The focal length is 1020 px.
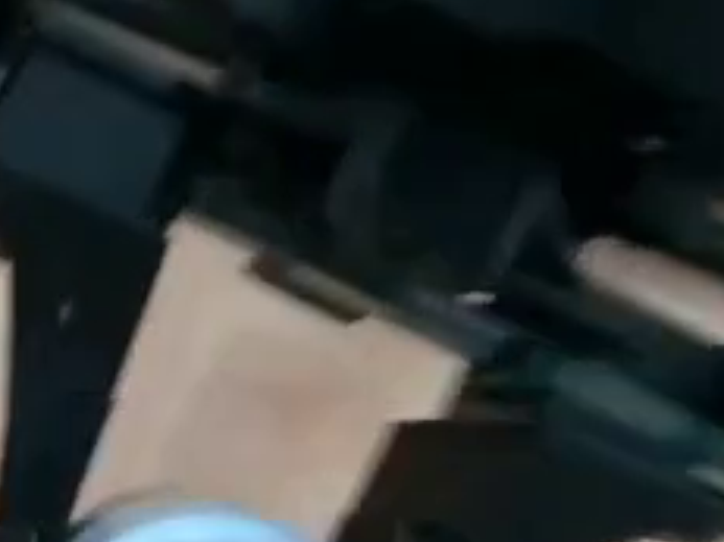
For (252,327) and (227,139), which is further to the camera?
(252,327)

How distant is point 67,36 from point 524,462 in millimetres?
80

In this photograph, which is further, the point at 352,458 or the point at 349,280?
the point at 352,458

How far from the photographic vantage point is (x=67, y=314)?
12.0cm

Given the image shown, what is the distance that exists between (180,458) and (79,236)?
0.266 metres

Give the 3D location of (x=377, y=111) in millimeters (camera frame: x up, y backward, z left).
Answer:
(19, -129, -1)

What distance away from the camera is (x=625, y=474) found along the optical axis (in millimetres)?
133

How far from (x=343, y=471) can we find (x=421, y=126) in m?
0.277

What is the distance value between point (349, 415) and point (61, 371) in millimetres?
288

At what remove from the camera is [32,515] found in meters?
0.122

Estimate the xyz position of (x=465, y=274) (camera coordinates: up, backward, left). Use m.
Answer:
(-0.001, -0.131, -0.012)

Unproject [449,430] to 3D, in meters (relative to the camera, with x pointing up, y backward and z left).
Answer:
(-0.025, -0.161, -0.013)

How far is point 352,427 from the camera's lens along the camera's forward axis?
1.318ft

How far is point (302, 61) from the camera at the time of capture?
0.129m

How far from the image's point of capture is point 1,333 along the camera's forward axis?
372mm

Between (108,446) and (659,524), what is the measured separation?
26.4cm

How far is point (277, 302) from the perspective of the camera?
42.4cm

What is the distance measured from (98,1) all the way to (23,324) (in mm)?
386

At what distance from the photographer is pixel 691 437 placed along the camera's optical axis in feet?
0.492

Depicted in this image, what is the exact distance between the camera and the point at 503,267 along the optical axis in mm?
132
